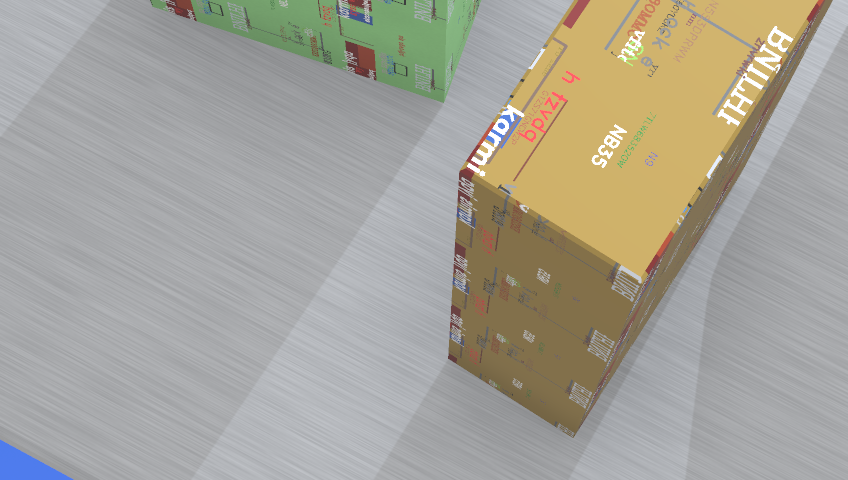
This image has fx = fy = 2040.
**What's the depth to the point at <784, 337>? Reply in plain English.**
The camera depth at the point at <784, 337> is 54.0 cm.

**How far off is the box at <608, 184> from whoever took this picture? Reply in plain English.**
The range from the camera to the box at <608, 184> is 36.9 cm.

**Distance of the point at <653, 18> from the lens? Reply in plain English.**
Along the camera's viewing axis, the point at <653, 18> is 37.7 cm out.

